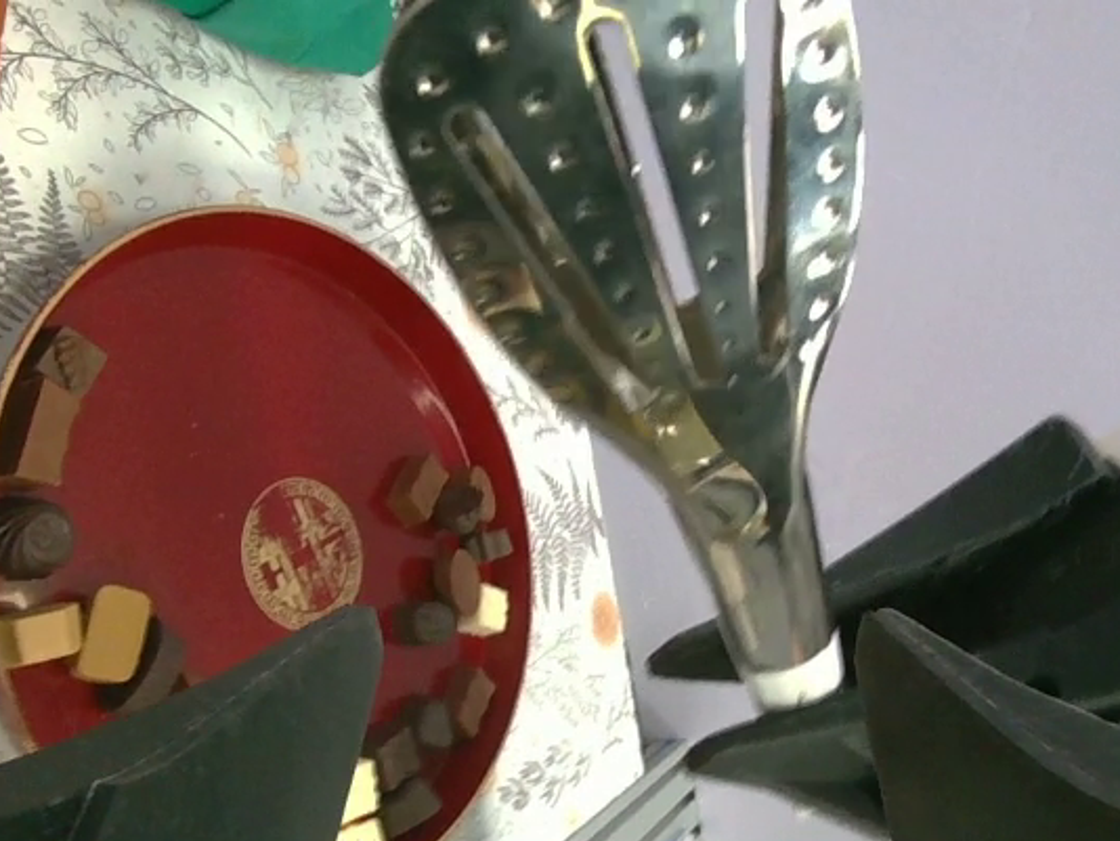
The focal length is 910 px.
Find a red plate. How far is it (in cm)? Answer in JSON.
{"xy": [290, 378], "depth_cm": 41.8}
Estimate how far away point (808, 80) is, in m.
0.087
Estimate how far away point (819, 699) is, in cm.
19.7
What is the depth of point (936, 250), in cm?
63.1
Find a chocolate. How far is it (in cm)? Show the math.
Location: (30, 535)
Edges: (30, 498), (30, 579)
Size in the image = 579 - 498 = 81 px
Real size ≈ 2.7 cm
Depth = focal length · real size / size in the image = 910 · 2.7 / 81 = 30.3 cm
